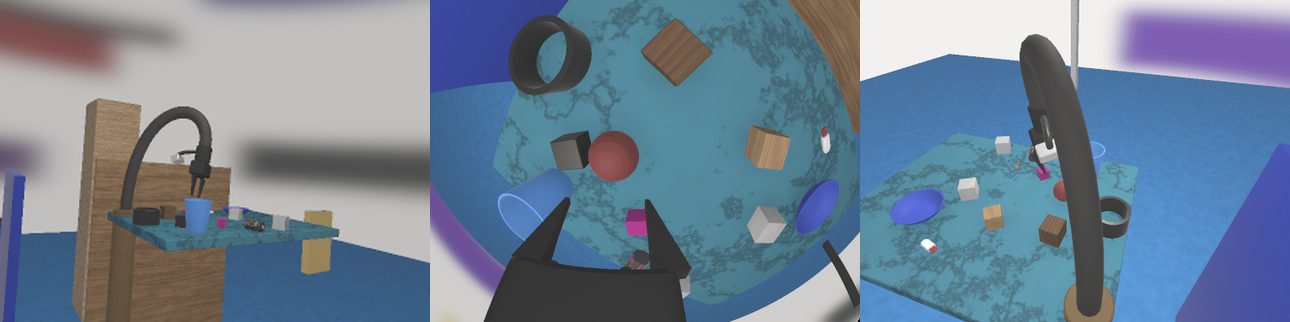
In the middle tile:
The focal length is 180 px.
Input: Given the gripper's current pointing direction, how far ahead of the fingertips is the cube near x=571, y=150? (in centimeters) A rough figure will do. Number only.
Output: 7
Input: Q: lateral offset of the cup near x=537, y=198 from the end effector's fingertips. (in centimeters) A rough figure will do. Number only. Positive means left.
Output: 8
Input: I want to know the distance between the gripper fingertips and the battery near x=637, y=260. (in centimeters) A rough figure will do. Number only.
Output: 19
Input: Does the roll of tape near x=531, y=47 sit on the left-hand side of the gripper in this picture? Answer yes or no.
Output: Yes.
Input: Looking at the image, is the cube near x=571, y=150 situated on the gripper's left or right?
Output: left
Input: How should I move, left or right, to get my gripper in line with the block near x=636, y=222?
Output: right
